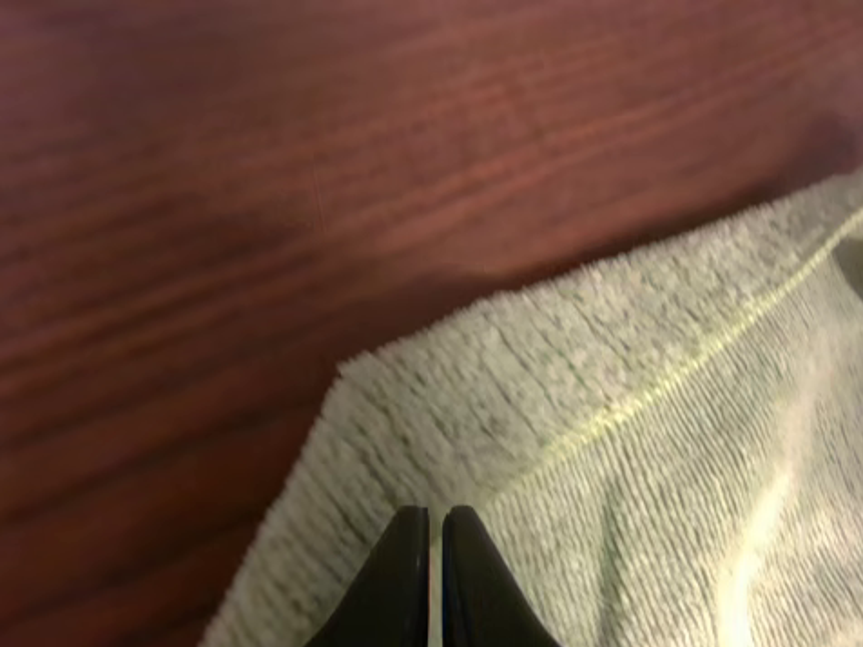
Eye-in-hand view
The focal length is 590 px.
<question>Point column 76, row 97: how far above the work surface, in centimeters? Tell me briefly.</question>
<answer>Its height is 0.0 cm.</answer>
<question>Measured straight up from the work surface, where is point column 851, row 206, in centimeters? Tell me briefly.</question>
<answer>It's 2.4 cm up.</answer>
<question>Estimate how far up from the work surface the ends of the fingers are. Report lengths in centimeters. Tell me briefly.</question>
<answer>The drop is 2.6 cm.</answer>
